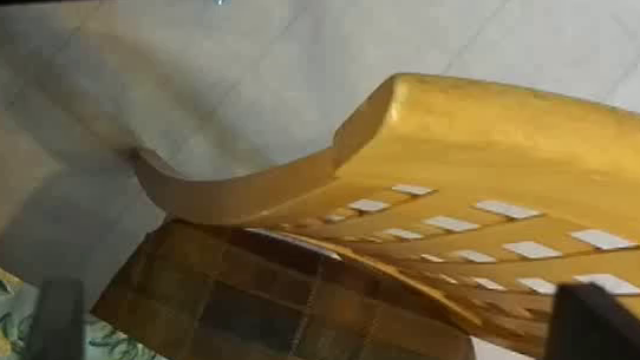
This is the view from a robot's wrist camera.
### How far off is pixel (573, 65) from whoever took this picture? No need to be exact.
Somewhere near 148cm.

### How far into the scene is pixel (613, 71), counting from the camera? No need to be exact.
Maybe 150cm.

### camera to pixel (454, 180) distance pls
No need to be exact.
Close to 43cm.

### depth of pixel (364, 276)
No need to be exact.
It's about 91cm away.

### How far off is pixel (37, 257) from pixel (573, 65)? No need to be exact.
Roughly 90cm.

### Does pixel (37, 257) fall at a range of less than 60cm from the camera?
no

